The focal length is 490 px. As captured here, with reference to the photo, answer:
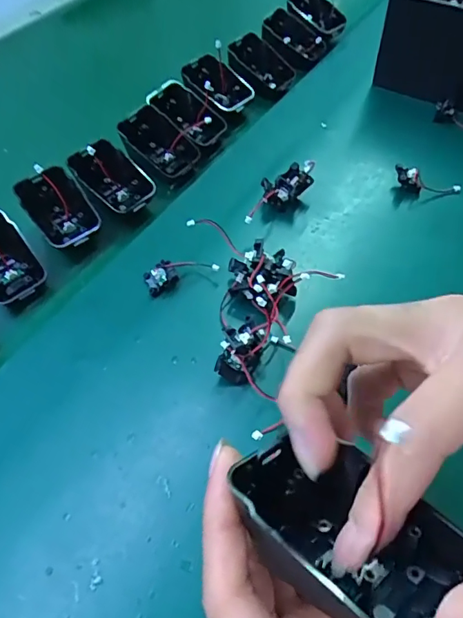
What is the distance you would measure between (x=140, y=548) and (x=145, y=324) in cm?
14.4

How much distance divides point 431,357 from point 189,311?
0.673 ft

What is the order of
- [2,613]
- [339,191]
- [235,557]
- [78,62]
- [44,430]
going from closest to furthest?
[235,557]
[2,613]
[44,430]
[339,191]
[78,62]

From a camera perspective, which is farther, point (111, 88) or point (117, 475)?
point (111, 88)

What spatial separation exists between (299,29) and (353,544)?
0.559 meters

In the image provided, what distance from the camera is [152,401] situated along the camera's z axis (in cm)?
30.5

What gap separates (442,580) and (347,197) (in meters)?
0.312

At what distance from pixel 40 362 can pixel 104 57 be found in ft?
3.280

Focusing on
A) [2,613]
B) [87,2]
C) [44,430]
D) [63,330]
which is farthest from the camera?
[87,2]

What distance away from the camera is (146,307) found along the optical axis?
34.7 centimetres

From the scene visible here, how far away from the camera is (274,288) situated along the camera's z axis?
0.329 m

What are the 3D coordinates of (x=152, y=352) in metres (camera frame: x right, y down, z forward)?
(-0.053, 0.029, 0.327)

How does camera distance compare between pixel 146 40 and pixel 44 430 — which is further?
pixel 146 40

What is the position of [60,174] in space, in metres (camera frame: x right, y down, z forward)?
(-0.137, -0.108, 0.392)

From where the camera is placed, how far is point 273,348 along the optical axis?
32.3 cm

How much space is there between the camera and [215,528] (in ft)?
0.517

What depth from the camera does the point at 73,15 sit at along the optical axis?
1031mm

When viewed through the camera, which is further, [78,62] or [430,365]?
[78,62]

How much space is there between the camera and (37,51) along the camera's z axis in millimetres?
1105

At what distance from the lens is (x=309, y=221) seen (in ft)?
1.281

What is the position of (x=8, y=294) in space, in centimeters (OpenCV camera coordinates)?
(-16.5, -1.0, 36.1)

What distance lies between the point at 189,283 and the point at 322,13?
0.431 metres

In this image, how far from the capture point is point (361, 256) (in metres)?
0.376
